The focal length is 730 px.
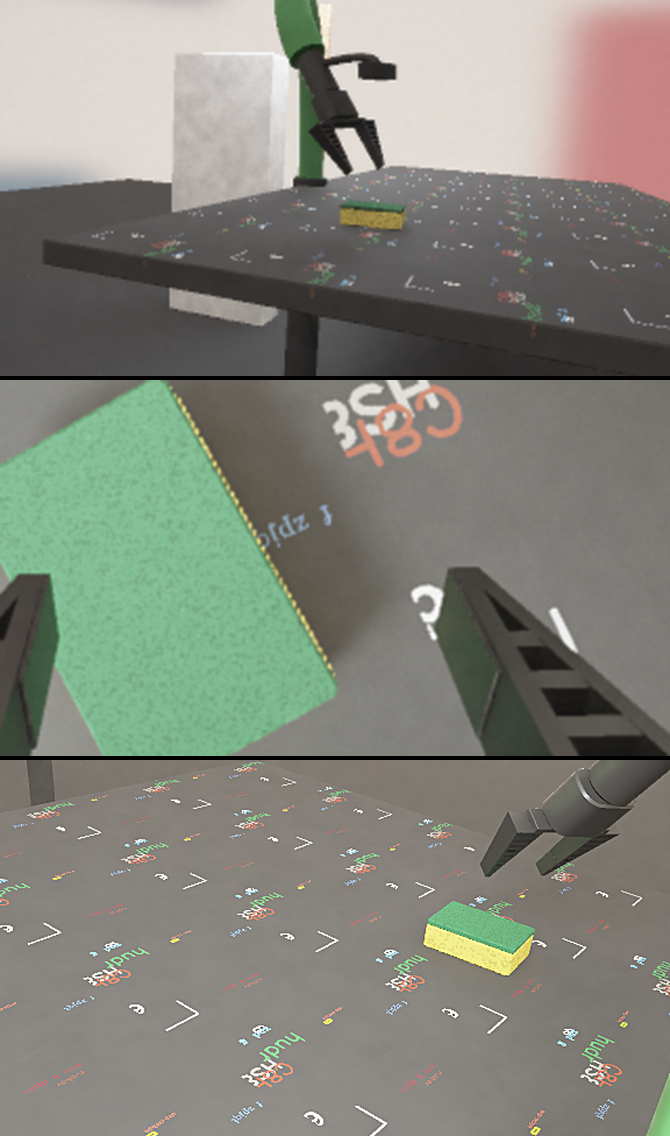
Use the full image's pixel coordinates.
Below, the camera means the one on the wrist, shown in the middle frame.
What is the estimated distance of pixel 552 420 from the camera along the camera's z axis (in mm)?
228

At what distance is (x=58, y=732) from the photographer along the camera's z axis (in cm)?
22.0

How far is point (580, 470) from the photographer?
0.230 metres

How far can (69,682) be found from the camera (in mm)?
188

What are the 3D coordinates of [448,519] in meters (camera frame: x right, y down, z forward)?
(0.033, -0.015, 0.227)

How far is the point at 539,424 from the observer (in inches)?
8.97

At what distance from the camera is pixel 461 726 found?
0.231 m

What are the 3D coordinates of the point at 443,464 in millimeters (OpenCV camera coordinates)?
(32, -32, 226)

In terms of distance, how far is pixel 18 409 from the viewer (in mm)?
213

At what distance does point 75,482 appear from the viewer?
18.5cm

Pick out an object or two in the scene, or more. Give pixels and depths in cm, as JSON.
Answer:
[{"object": "sponge", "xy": [153, 589], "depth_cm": 18.8}]
